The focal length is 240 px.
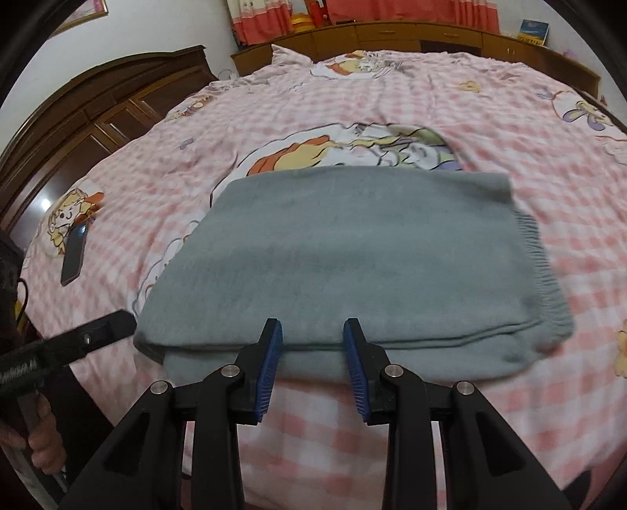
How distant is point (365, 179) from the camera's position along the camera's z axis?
0.652ft

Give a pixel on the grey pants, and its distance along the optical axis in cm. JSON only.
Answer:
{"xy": [364, 258], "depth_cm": 15.7}

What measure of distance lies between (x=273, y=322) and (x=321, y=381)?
4.9 cm

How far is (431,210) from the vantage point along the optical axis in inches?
6.73

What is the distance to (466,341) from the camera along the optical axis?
11.5 centimetres

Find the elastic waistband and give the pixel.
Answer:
[536,251]

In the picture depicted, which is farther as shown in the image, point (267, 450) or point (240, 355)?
point (267, 450)

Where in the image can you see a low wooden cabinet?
(392, 35)

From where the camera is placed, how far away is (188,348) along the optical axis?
0.466 feet

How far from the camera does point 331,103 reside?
15.93 inches

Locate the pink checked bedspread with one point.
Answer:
(460, 451)

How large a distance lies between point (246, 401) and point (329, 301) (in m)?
0.087

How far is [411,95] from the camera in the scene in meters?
0.347

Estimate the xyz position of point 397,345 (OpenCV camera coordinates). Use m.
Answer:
(0.047, 0.045, 0.124)

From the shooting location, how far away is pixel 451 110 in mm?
307

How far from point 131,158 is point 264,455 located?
814mm

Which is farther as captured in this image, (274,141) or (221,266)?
(274,141)

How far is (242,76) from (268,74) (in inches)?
56.90

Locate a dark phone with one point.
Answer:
(73, 255)

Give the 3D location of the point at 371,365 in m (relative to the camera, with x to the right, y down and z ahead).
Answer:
(0.022, 0.038, 0.084)

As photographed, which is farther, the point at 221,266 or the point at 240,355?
the point at 221,266

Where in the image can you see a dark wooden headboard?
[98, 113]

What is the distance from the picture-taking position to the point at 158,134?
59.7 centimetres
